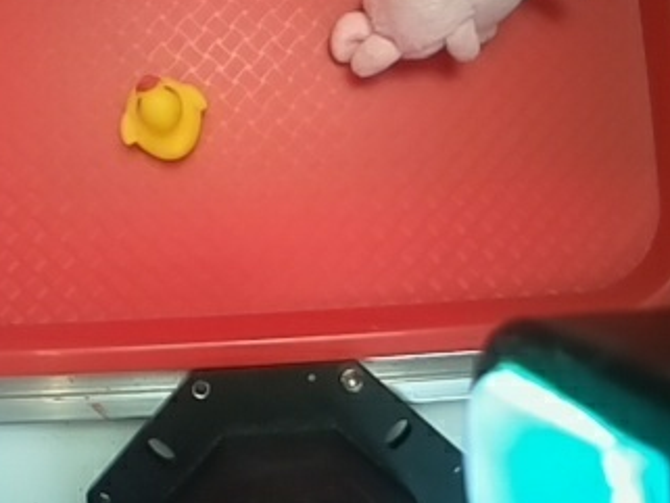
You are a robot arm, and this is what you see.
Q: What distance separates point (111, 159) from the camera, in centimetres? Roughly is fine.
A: 27 cm
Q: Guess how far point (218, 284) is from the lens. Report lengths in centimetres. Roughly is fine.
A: 28 cm
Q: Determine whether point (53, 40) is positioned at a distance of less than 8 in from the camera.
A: no
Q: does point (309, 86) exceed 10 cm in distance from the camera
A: yes
